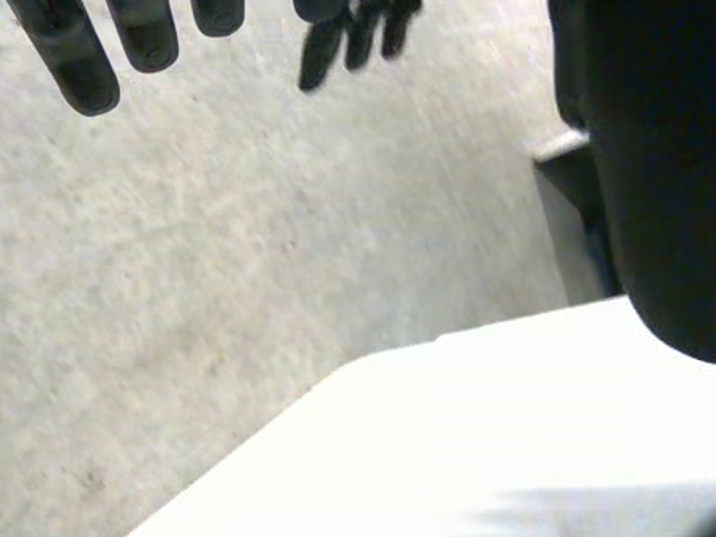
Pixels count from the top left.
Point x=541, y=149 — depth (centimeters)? 184
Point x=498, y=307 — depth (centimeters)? 141
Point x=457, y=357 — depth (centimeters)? 77
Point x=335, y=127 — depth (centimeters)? 114
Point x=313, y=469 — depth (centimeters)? 63
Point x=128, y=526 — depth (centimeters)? 68
